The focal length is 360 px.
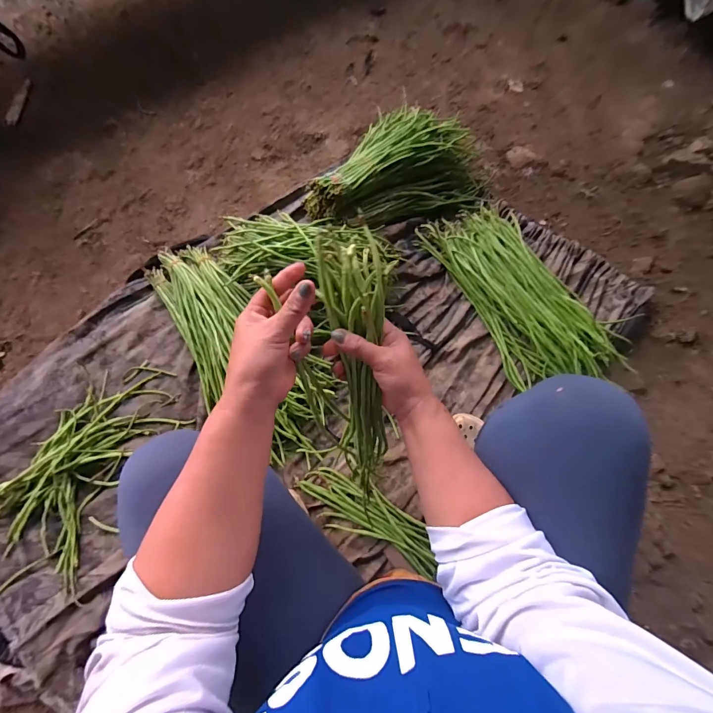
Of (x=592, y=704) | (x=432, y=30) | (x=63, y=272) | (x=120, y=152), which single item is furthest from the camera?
(x=432, y=30)

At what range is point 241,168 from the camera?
97.7cm

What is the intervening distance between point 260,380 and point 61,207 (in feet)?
3.211

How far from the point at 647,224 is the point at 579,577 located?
0.974 metres

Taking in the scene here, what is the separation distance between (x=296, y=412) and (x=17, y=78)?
1.343 meters

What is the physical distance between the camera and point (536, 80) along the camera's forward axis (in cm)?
105.2

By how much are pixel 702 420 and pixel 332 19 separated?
155.8cm

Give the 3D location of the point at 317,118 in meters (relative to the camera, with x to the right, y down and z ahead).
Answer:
(-0.113, -0.685, 1.023)

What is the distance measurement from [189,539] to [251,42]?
1.439 m

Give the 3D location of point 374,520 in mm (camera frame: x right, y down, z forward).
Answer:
(36, 330, 715)

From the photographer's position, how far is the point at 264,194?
3.136ft

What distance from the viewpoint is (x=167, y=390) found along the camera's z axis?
0.773 meters

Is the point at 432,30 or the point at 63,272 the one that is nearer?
the point at 63,272

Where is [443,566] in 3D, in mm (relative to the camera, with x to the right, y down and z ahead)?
(87, 210, 356)

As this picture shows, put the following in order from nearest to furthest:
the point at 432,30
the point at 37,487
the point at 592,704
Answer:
the point at 592,704
the point at 37,487
the point at 432,30

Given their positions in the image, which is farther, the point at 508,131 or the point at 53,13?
the point at 53,13

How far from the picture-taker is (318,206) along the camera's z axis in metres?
0.832

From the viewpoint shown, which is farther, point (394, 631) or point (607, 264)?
point (607, 264)

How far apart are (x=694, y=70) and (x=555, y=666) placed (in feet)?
5.398

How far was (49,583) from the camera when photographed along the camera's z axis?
645mm

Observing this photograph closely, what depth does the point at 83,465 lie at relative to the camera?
2.283ft

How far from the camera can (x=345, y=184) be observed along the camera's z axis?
0.795 metres

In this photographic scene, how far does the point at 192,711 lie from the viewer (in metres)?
0.236
